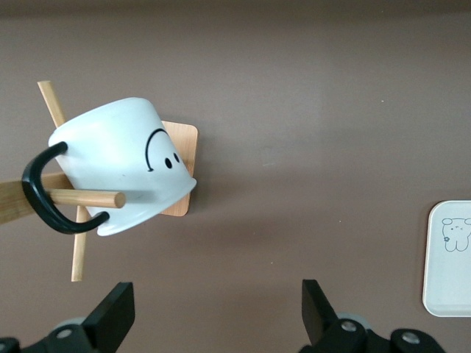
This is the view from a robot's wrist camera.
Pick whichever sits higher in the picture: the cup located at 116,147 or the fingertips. The cup located at 116,147.
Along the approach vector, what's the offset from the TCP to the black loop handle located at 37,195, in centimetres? Around 2.2 cm.
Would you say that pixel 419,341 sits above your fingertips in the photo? No.
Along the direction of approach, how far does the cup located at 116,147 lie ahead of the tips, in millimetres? Around 56 mm.
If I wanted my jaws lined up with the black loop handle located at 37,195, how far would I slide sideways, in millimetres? Left 119 mm.
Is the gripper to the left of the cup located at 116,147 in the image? No.
